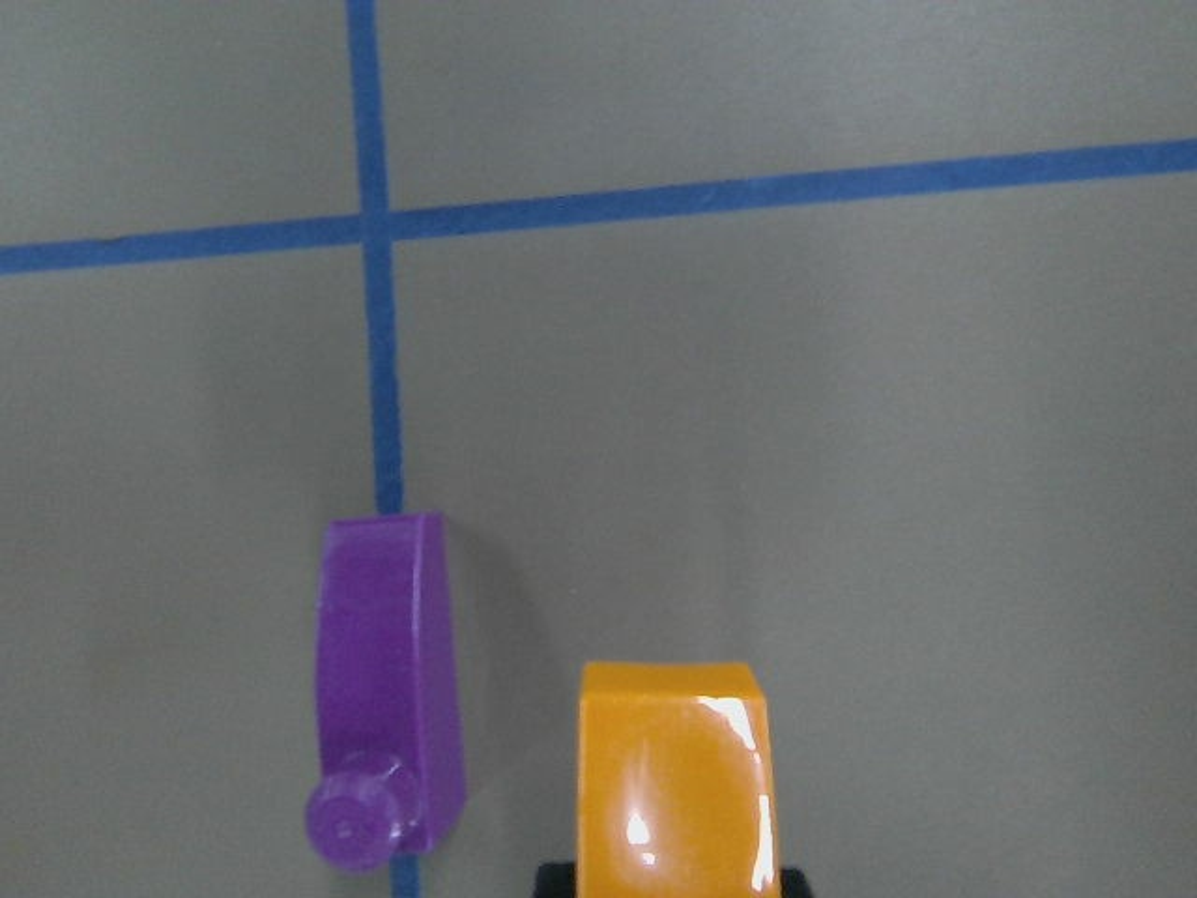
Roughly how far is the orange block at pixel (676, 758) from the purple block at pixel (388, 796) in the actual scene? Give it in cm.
11.7 centimetres

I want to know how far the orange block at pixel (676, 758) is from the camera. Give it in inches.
5.6 inches

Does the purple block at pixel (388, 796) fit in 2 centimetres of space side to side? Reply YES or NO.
NO

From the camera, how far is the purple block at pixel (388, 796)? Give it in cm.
22.7 centimetres

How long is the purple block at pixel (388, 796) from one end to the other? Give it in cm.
9.4 centimetres

